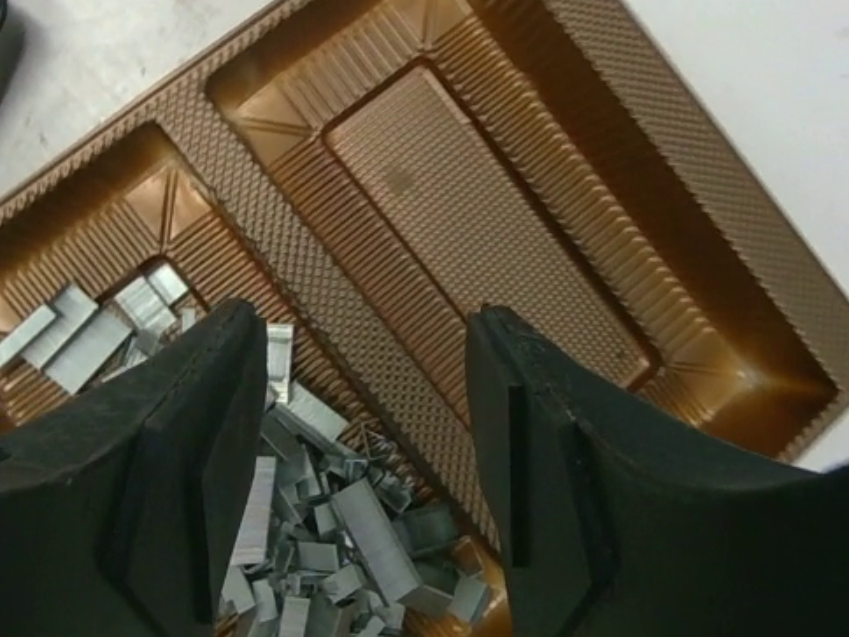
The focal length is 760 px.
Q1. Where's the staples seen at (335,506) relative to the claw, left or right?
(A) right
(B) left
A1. B

